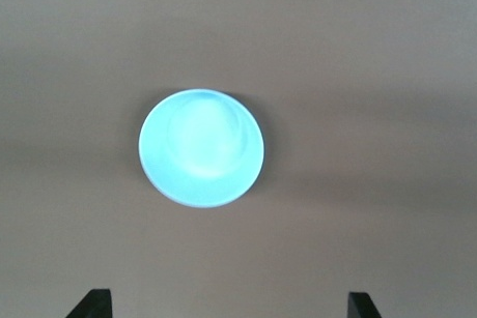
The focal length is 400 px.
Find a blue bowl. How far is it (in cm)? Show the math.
Location: (201, 148)
Edges: (138, 148), (263, 148)
Apparent size = 263 - 138 = 125 px
Real size ≈ 12.2 cm
Depth = focal length × real size / apparent size = 400 × 12.2 / 125 = 39.0 cm
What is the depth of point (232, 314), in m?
0.508
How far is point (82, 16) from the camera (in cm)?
38.4
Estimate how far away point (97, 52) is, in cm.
39.6
